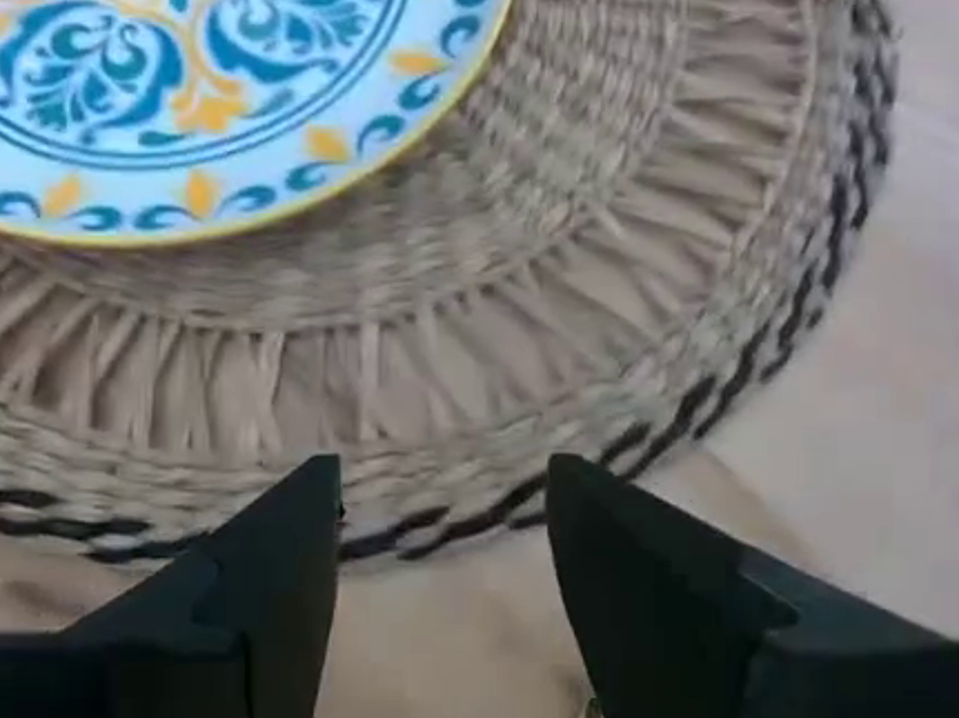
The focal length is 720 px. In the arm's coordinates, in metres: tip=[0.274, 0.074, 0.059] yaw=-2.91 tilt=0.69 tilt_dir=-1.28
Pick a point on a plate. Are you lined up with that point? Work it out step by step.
Plate: pixel (105, 96)
Where the gripper would land, going straight down: (434, 526)
Gap right in the picture ≈ -0.092 m
Gap up in the picture ≈ 0.119 m
Picture right, in the arm's axes = (cos(yaw), sin(yaw)) = (cos(-2.91), sin(-2.91)) = (-0.973, -0.230)
Picture up, in the arm's axes = (-sin(yaw), cos(yaw)) = (0.230, -0.973)
Move = gap right × picture right + gap up × picture up = -0.092 × (-0.973, -0.230) + 0.119 × (0.230, -0.973) = (0.117, -0.095) m
New position = tip + move = (0.274, 0.074) + (0.117, -0.095) = (0.391, -0.021) m
Distance to move = √(0.117² + (-0.095)²) = 0.151 m
Lined up (within 0.02 m)? 0.151 ≥ 0.02, so no
